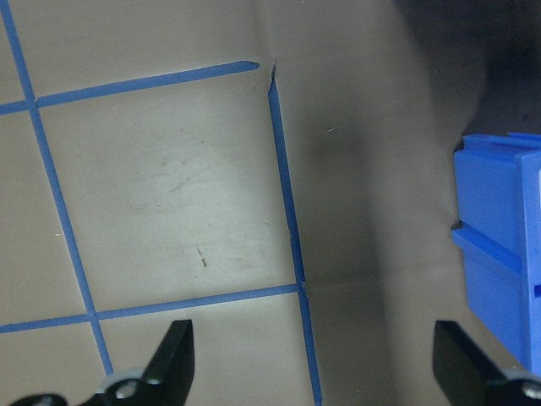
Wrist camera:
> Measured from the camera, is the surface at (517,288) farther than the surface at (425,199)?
no
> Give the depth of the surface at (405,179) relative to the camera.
about 40.2cm
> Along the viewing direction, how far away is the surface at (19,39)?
about 37.9cm
